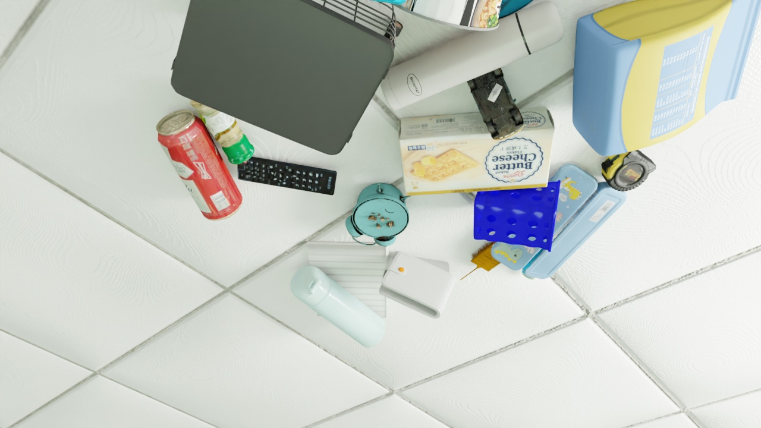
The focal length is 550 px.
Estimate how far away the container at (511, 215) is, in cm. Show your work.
Edges: (473, 215), (556, 215)
Physical size parallel to the image plane: about 12.3 cm
Size in pixels = 556 - 473 = 83 px
Depth = focal length * physical size / size in pixels = 550 * 12.3 / 83 = 81.5 cm
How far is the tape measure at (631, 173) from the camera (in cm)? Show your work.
Edges: (601, 166), (656, 166)
Physical size parallel to the image plane: about 8.0 cm
Size in pixels = 656 - 601 = 55 px
Depth = focal length * physical size / size in pixels = 550 * 8.0 / 55 = 80.0 cm
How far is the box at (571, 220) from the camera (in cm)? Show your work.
Edges: (594, 177), (515, 270)
Physical size parallel to the image plane: about 19.5 cm
Size in pixels = sqrt((594 - 515)^2 + (270 - 177)^2) = 122 px
Depth = focal length * physical size / size in pixels = 550 * 19.5 / 122 = 87.9 cm
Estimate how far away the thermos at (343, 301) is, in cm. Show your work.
Edges: (294, 273), (380, 340)
Physical size parallel to the image plane: about 20.3 cm
Size in pixels = sqrt((380 - 294)^2 + (340 - 273)^2) = 109 px
Depth = focal length * physical size / size in pixels = 550 * 20.3 / 109 = 102.4 cm
